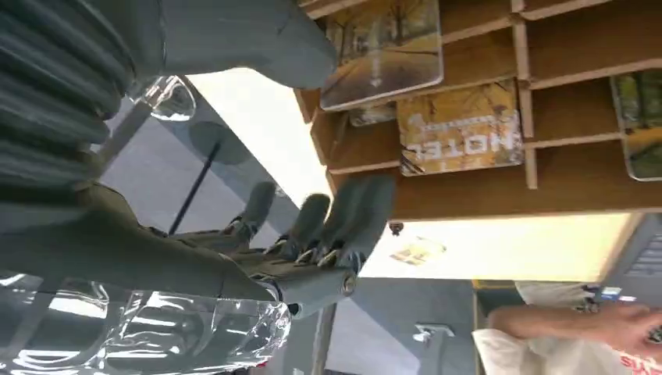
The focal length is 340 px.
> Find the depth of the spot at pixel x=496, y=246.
about 443 mm
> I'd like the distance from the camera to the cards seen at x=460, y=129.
about 156 mm
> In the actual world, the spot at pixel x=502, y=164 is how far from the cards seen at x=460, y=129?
about 24 mm
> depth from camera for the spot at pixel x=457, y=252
about 473 mm
